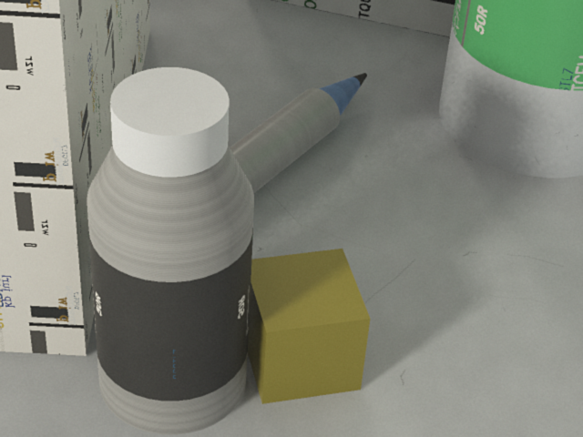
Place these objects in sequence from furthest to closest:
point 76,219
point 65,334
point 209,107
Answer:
point 65,334
point 76,219
point 209,107

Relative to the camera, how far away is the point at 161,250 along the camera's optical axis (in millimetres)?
322

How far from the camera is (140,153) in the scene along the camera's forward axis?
312mm

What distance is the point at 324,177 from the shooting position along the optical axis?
1.525 feet

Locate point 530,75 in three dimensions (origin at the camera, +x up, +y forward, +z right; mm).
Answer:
(51, 445, 85)

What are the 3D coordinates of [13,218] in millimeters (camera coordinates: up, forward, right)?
(0, 354, -78)

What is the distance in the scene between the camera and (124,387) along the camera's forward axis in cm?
36.1

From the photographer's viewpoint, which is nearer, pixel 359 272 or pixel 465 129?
pixel 359 272

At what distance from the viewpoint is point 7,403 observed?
1.229ft

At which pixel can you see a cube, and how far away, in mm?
[306, 326], 362 mm

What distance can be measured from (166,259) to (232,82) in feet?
0.646

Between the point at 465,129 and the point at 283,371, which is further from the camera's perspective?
the point at 465,129

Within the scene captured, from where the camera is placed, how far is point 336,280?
37.8 centimetres

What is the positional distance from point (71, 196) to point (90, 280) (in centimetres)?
5.0

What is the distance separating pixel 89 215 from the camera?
0.333 meters

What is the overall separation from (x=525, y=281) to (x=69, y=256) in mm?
158

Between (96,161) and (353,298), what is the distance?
91 mm

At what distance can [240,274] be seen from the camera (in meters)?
0.342
